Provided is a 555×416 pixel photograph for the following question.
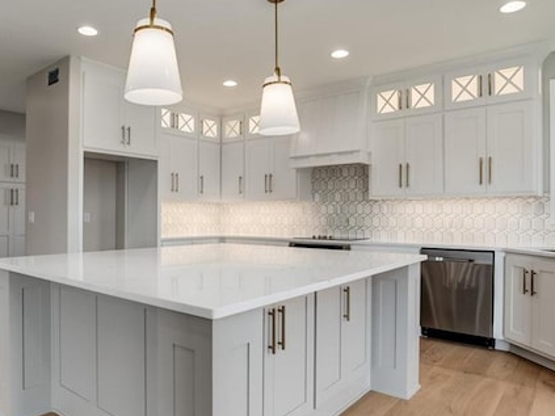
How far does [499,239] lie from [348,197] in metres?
1.57

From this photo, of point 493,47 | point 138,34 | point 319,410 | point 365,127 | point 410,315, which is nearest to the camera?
point 138,34

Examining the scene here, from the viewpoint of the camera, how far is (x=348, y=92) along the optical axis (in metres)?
4.83

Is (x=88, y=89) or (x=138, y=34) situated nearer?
(x=138, y=34)

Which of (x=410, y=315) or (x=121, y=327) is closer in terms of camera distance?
(x=121, y=327)

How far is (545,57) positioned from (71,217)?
14.2 ft

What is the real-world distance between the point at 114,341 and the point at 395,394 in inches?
70.1

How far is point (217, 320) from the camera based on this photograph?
51.3 inches

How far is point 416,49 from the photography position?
157 inches

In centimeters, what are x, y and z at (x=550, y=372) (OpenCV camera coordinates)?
(197, 120, 343)

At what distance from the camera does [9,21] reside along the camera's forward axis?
3.09m

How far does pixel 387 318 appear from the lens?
9.27 feet

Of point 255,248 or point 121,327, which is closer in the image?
point 121,327

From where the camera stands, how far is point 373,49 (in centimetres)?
396

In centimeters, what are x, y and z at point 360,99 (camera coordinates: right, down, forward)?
(85, -115, 477)

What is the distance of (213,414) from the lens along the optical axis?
51.6 inches

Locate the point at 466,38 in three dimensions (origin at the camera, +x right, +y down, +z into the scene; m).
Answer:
(1.51, -1.37, 3.79)

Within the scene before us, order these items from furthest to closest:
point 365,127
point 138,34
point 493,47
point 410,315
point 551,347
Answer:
1. point 365,127
2. point 493,47
3. point 551,347
4. point 410,315
5. point 138,34

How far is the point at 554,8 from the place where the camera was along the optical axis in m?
3.31

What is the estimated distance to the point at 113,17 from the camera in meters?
3.12

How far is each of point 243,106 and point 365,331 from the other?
3764 mm

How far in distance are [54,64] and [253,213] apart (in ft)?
10.3

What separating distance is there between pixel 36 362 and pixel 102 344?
1.89 ft
